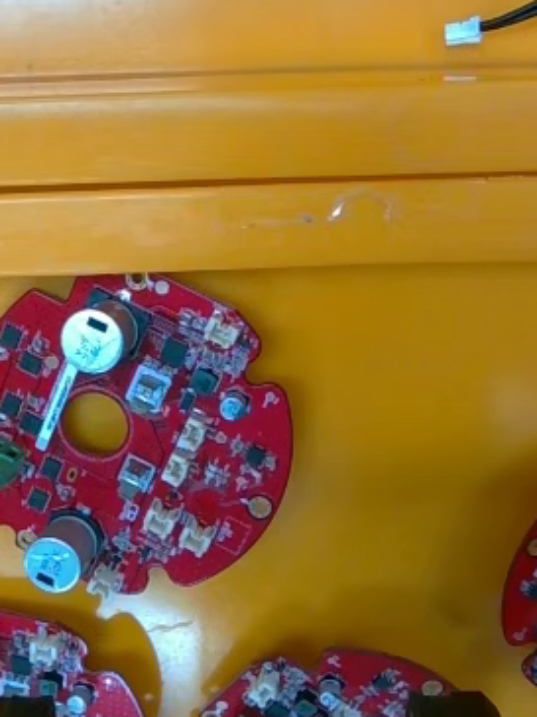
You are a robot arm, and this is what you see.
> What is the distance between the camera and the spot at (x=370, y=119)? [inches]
Maybe 5.2 inches.
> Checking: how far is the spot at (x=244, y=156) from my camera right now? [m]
Maybe 0.134 meters.
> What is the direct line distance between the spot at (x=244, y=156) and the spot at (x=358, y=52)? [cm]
Around 7.3 centimeters.
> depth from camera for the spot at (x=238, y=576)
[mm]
Depth: 234 millimeters.
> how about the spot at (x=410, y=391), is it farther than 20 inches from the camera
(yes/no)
No.
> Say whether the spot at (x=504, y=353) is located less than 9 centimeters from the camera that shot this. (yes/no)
No.
